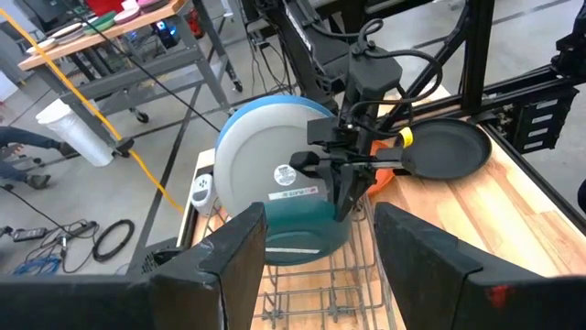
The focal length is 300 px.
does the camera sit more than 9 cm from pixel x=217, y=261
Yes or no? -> No
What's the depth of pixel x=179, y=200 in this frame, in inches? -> 82.0 in
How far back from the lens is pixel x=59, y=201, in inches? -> 100.0 in
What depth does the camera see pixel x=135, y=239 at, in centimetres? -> 192.5 cm
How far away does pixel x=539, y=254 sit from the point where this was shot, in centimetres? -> 47.3 cm
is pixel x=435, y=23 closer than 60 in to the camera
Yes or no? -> No
